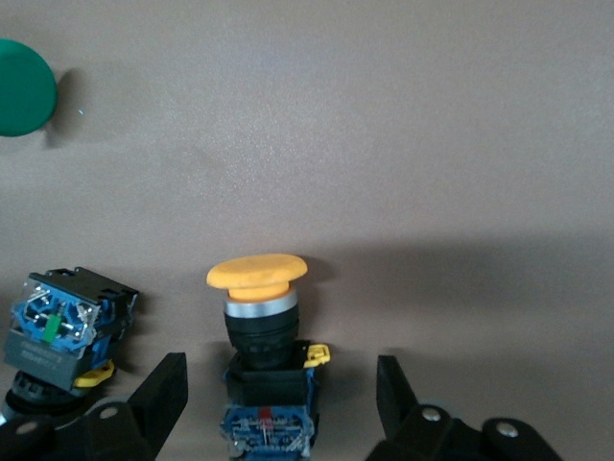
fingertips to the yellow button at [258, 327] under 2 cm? No.
